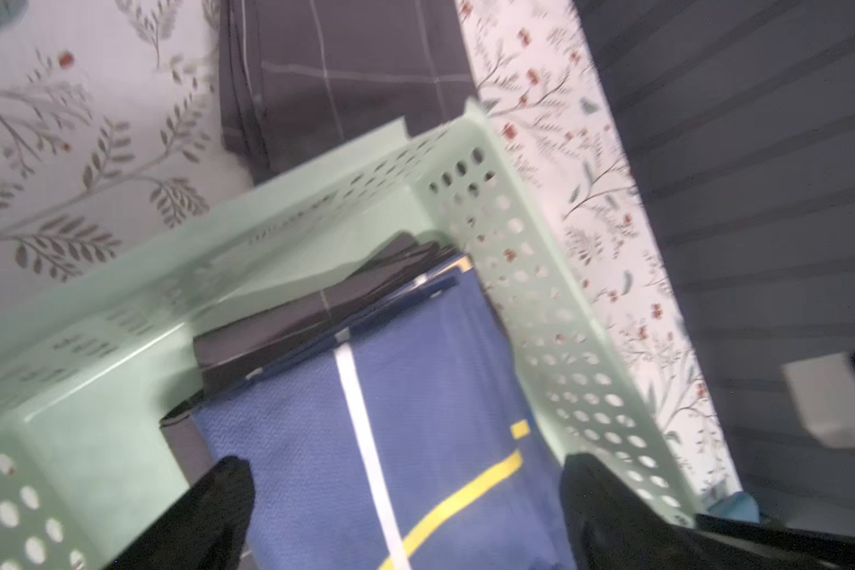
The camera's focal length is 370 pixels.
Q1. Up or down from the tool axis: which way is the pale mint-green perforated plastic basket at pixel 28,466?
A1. Down

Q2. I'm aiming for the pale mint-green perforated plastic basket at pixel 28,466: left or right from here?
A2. Left

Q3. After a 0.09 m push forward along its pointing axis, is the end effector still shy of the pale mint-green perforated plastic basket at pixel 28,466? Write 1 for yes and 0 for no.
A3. 0

